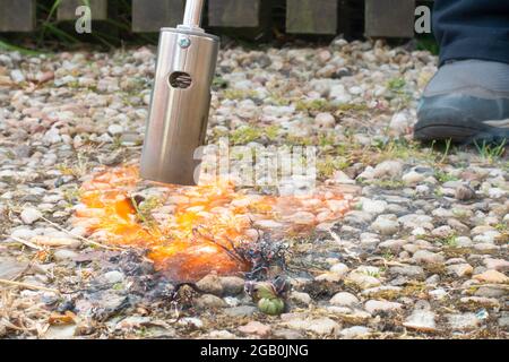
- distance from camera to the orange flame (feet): 4.3
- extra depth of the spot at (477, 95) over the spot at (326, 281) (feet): 1.3
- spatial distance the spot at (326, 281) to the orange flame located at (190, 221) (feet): 0.6
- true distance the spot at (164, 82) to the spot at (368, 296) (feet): 0.8
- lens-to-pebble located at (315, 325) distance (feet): 3.6
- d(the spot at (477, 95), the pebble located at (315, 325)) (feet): 1.8
